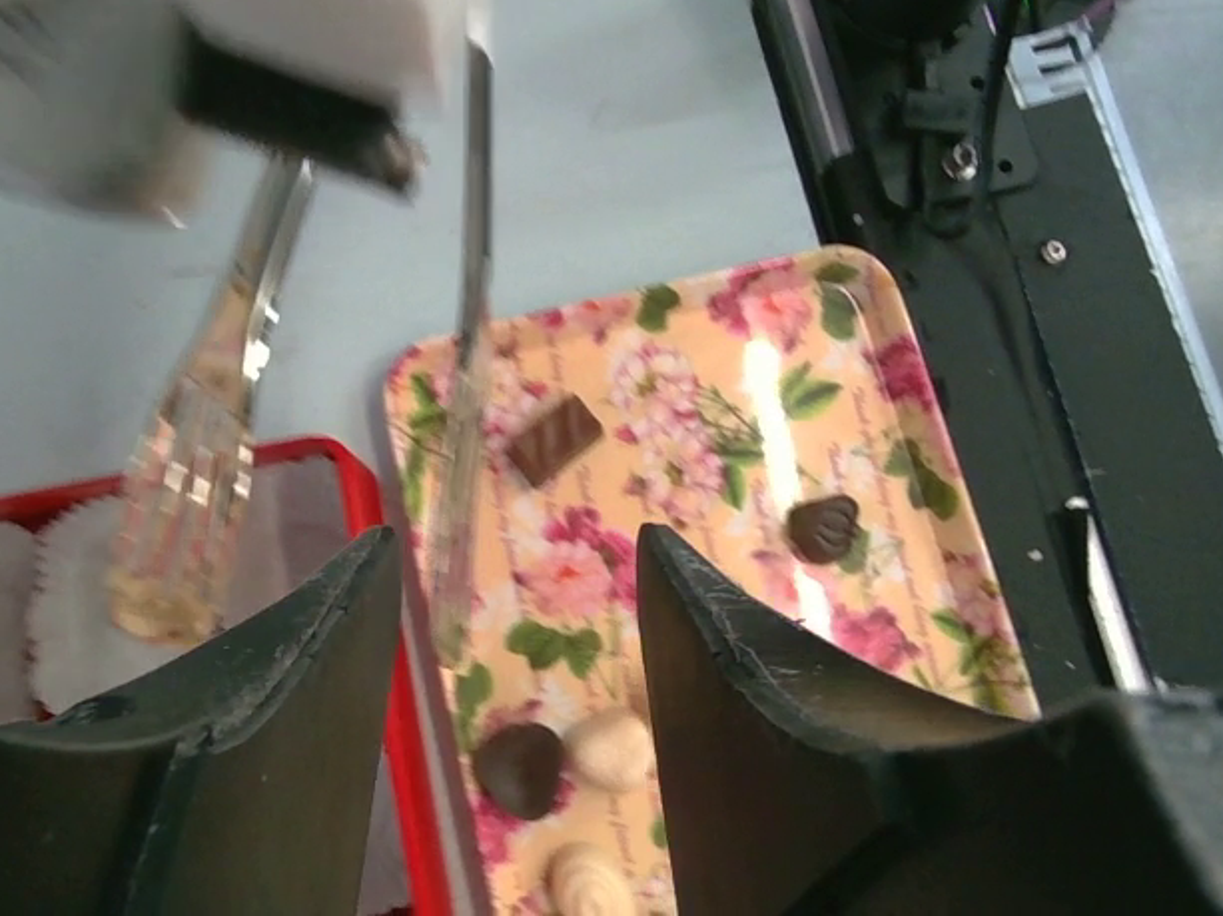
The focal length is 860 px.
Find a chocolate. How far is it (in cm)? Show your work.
Pixel: (521, 751)
Endpoints: (492, 800), (557, 735)
Size in pixels = √((557 − 492)² + (800 − 735)²) = 92 px
Actual size ≈ 3.3 cm
Depth = focal length × actual size / size in pixels = 860 × 3.3 / 92 = 30.8 cm
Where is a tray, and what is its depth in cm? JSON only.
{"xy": [745, 372], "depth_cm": 35.5}
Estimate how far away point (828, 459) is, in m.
0.35
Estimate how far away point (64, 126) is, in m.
0.06
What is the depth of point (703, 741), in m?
0.09
